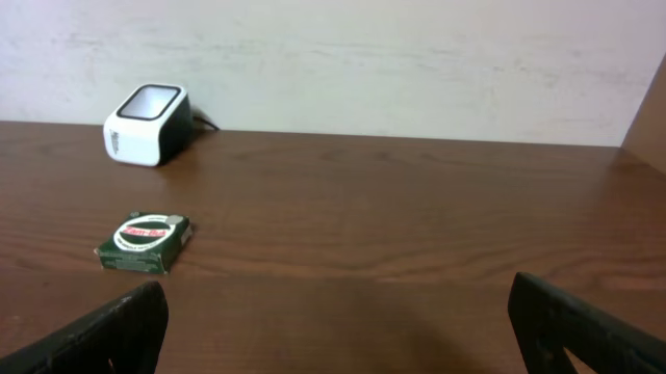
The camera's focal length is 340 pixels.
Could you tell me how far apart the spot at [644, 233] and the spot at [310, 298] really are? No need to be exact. 416 mm
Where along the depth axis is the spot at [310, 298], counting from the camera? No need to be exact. 302 mm
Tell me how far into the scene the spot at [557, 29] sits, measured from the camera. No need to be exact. 530 mm
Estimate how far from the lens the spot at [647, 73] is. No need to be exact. 564 mm
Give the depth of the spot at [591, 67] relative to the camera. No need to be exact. 558 mm
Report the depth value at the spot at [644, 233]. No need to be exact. 407 mm
